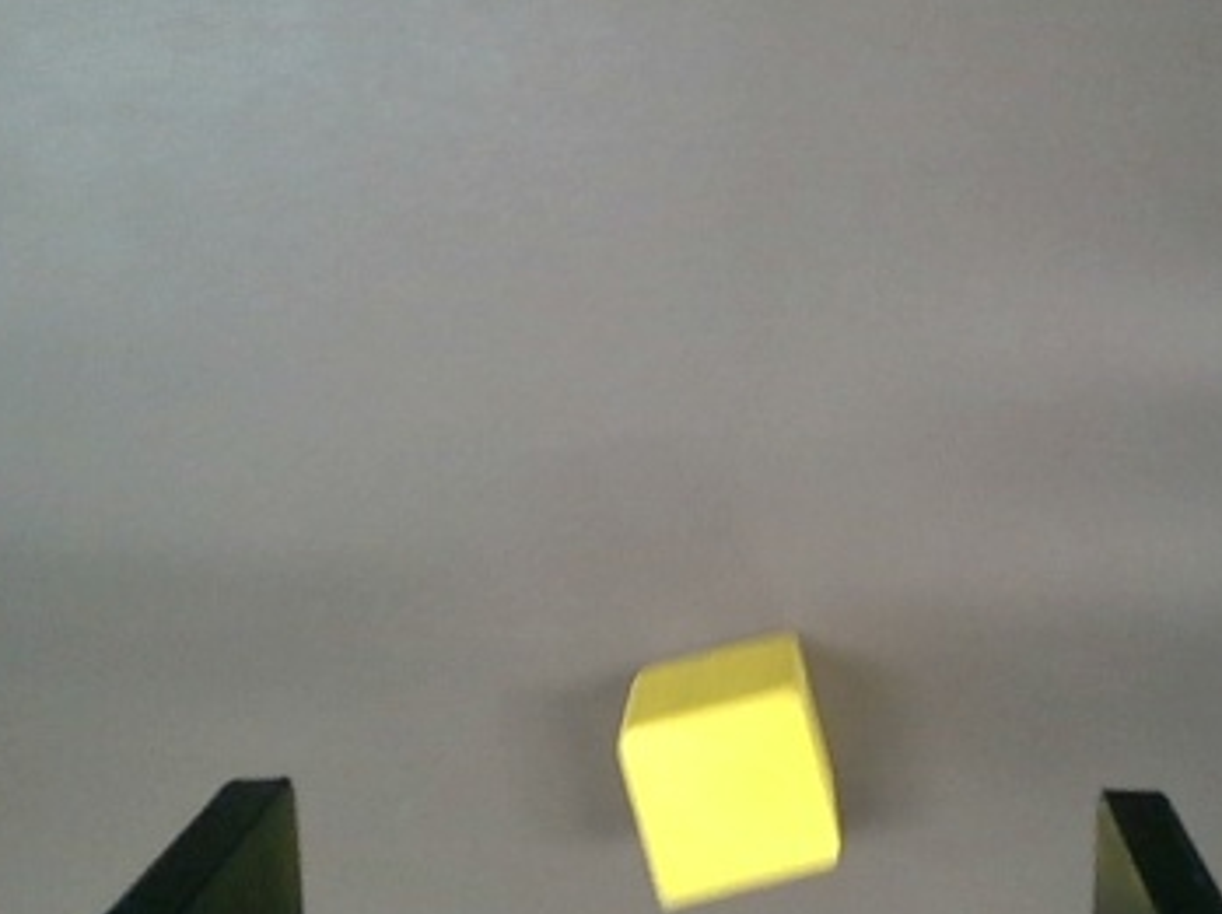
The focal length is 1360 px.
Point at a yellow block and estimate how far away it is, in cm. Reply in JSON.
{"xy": [726, 761], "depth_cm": 35.7}
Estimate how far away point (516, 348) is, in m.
0.393
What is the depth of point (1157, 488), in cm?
39.6
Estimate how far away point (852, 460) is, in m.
0.396
